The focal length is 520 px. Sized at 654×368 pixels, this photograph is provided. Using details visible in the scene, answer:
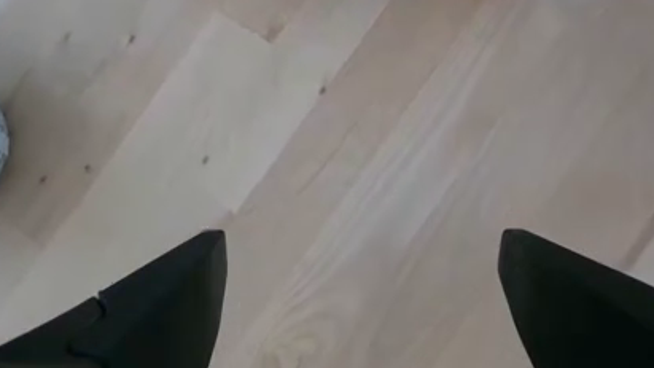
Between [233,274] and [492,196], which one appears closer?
[492,196]

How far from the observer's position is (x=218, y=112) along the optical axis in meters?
0.325

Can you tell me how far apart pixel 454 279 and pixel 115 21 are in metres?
0.278

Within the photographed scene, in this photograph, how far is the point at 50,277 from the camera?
334mm

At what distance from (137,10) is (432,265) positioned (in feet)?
0.837

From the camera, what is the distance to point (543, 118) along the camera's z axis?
287 millimetres

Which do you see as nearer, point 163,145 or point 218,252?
point 218,252

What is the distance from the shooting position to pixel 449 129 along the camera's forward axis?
11.68 inches

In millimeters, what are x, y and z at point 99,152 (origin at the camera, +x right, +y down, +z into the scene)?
(-151, -21, 338)

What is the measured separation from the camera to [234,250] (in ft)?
1.026

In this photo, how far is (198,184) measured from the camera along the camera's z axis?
1.057 feet

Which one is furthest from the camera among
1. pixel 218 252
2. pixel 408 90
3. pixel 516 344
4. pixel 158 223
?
pixel 158 223

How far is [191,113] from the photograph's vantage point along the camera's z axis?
328mm

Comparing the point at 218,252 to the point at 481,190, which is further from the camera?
the point at 481,190

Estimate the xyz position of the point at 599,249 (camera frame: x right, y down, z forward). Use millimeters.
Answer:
(144, 34, 275)

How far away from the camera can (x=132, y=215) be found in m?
0.328

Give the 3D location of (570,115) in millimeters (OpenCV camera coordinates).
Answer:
(135, -38, 285)

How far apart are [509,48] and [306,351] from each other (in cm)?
21.0

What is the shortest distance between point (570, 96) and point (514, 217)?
75 millimetres

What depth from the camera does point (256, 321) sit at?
1.001 feet

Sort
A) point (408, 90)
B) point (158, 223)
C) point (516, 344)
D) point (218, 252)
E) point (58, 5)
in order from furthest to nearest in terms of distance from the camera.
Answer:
point (58, 5) → point (158, 223) → point (408, 90) → point (516, 344) → point (218, 252)

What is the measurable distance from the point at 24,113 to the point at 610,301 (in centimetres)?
38.2

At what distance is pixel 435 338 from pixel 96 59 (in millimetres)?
282
